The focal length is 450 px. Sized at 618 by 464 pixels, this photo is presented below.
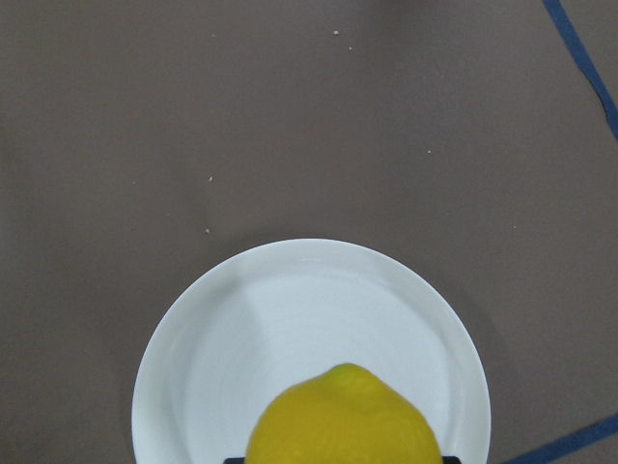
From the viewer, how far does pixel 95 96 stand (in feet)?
0.898

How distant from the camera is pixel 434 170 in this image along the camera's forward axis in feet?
0.869

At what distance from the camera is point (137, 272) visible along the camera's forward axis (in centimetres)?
26.1

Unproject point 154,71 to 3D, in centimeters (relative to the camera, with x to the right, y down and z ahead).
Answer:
(-9.5, -10.0, 27.5)

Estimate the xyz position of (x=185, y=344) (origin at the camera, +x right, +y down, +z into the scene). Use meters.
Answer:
(-0.068, 0.060, 0.246)

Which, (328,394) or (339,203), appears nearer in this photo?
(328,394)

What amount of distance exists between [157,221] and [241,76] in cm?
10.1

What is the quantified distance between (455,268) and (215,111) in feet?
0.555

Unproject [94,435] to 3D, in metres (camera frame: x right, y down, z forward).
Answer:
(-0.121, 0.113, 0.252)

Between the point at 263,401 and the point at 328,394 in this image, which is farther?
the point at 263,401

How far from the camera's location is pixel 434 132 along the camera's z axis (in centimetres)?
26.8

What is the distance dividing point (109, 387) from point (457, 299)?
0.669 feet

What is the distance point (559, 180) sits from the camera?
263mm

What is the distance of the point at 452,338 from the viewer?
24.1cm

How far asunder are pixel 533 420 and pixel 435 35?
0.232 metres

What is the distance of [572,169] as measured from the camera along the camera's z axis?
0.866 feet

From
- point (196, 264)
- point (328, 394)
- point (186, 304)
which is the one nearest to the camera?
point (328, 394)

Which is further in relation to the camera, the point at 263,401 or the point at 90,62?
the point at 90,62

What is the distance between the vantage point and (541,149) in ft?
0.871

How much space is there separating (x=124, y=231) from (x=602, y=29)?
31.8 cm

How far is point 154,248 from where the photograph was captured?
0.862 ft

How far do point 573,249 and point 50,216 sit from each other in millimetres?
306

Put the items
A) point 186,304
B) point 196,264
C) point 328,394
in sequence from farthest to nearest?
point 196,264, point 186,304, point 328,394
